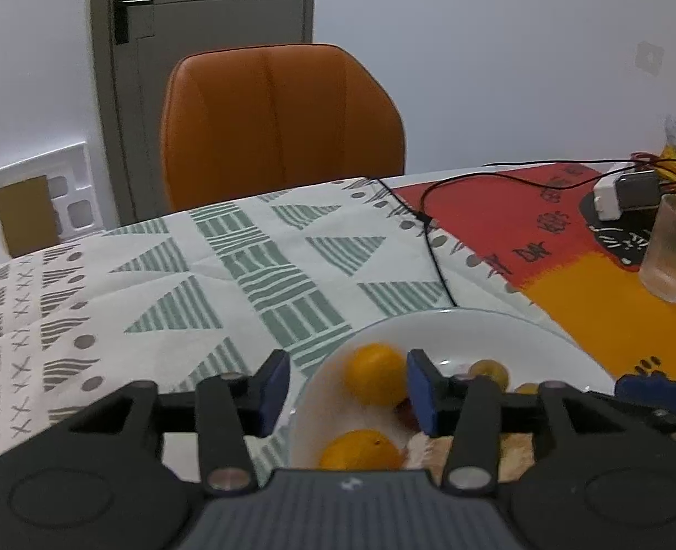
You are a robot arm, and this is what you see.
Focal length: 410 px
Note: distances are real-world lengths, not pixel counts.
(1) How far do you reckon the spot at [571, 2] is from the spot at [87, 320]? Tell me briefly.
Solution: Approximately 0.940m.
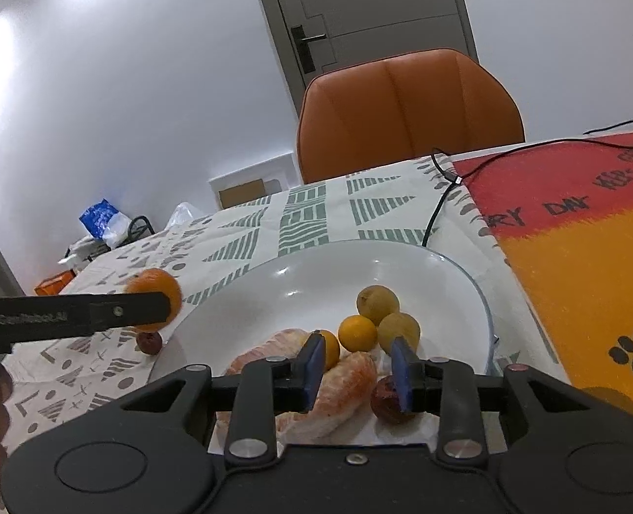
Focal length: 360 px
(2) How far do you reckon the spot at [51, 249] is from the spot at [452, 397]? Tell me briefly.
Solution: Approximately 2.788m.
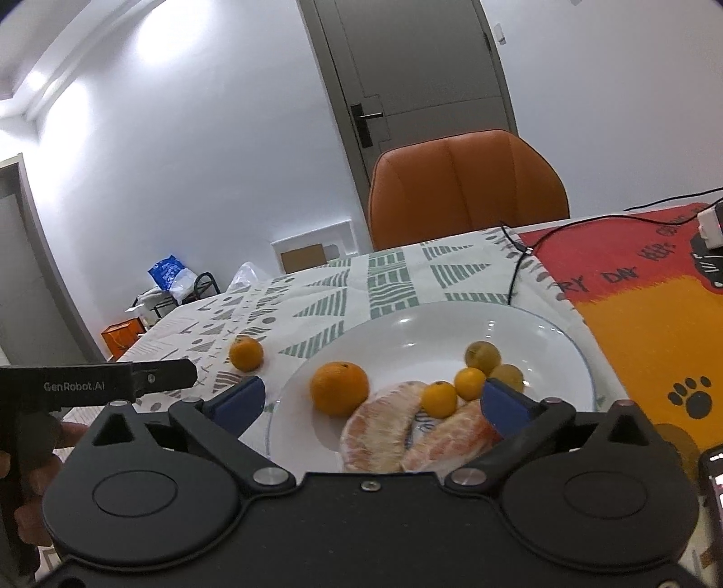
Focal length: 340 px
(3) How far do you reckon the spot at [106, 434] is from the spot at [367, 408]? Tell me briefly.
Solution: Approximately 0.172m.
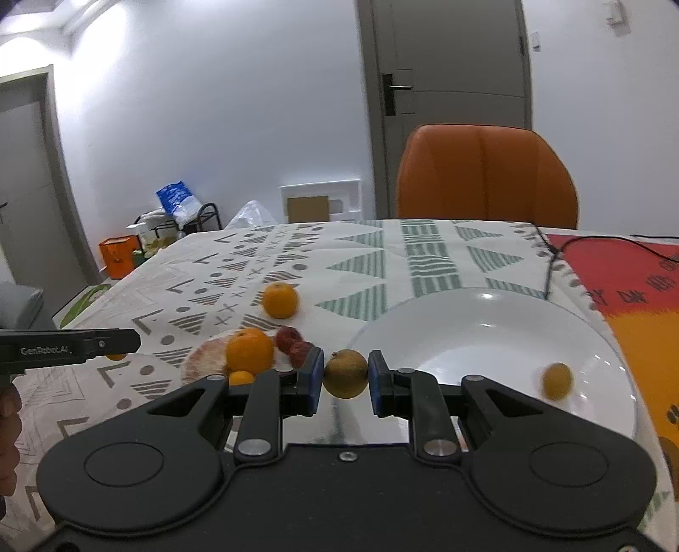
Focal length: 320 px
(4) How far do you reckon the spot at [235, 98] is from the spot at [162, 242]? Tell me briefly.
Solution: Approximately 1.089m.
